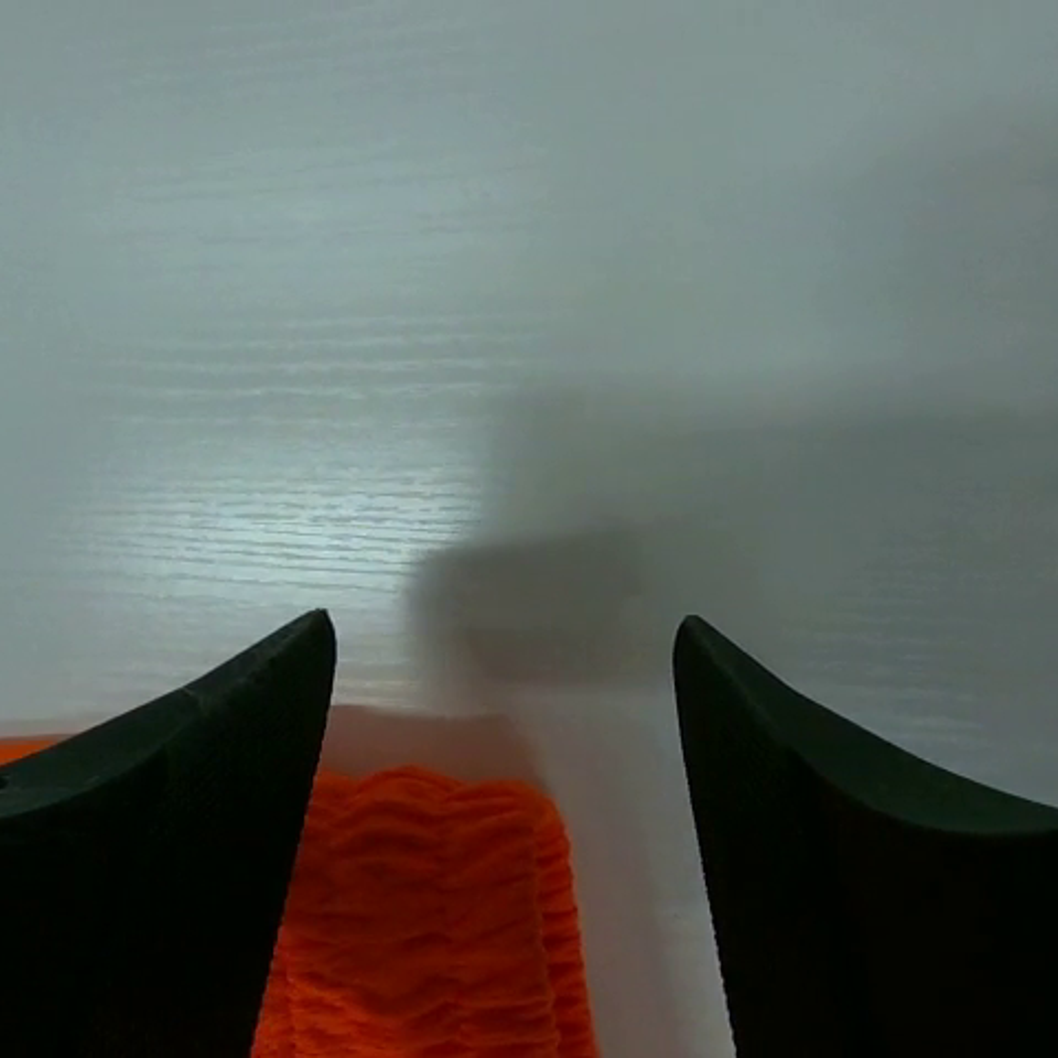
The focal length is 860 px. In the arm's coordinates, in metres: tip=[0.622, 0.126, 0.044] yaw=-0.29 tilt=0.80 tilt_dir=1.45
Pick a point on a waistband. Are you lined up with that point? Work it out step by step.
Waistband: at (439, 904)
Going straight down, the gripper lands at: (518, 620)
Offset right in the image ≈ -0.011 m
Offset up in the image ≈ -0.050 m
Image right, in the arm's axes = (cos(yaw), sin(yaw)) = (cos(-0.29), sin(-0.29)) = (0.958, -0.286)
Image up, in the arm's axes = (-sin(yaw), cos(yaw)) = (0.286, 0.958)
Move = offset right · image right + offset up · image up = -0.011 · (0.958, -0.286) + (-0.050) · (0.286, 0.958) = (-0.025, -0.045) m
New position = tip + move = (0.622, 0.126) + (-0.025, -0.045) = (0.597, 0.081) m
Length of the move = √((-0.025)² + (-0.045)²) = 0.051 m
Lined up (within 0.02 m)? 0.051 ≥ 0.02, so no
